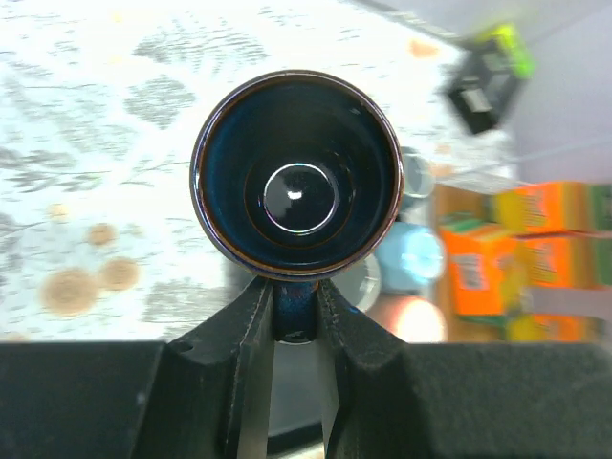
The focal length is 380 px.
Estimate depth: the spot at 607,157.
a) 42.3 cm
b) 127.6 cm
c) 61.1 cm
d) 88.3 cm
c
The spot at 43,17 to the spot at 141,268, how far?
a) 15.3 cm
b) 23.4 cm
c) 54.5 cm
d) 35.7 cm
b
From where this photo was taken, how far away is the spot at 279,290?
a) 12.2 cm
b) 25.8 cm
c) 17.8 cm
a
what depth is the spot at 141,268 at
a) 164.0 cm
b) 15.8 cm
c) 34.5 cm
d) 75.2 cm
c
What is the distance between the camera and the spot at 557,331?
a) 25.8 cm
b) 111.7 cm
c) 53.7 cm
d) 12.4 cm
c
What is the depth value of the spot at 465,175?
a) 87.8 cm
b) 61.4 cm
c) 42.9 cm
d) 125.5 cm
b
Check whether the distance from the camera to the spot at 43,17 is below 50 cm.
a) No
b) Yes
b
